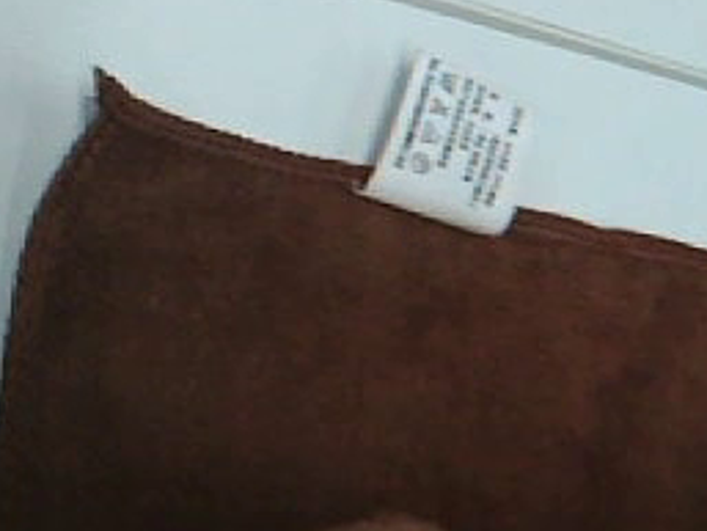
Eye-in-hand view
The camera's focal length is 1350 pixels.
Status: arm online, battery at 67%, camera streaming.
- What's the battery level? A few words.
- 67%
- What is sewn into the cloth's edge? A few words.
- A printed care label
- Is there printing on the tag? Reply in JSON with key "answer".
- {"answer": "yes"}
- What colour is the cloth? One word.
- Brown
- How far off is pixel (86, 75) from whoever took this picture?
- 21 cm.
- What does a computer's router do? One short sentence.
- A router passes data between networks, such as a home network and the internet.
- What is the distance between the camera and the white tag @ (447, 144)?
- 23 cm.
